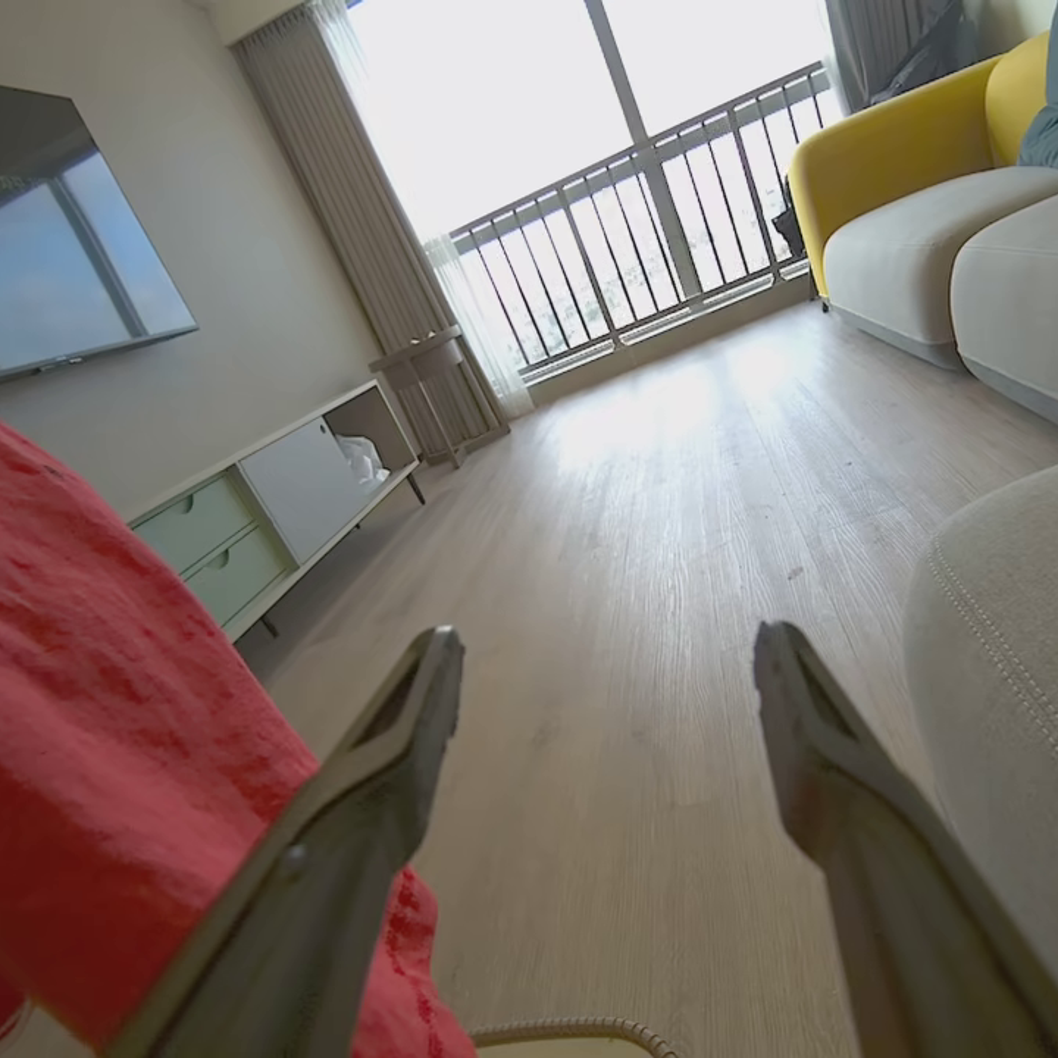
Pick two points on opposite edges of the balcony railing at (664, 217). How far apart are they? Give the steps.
Physical size ≈ 79.0 cm
Endpoints: (632, 146), (705, 306)
Apparent size = √((705 - 632)² + (306 - 146)²) = 176 px
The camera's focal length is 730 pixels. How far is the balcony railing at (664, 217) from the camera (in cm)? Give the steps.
Distance = focal length · physical size / apparent size = 730 · 79.0 / 176 = 327.7 cm
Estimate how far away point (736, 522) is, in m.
1.446
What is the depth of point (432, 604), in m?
1.729
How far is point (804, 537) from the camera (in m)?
1.290
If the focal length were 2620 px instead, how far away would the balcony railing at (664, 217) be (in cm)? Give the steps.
Distance = focal length · physical size / apparent size = 2620 · 79.0 / 176 = 1176.0 cm
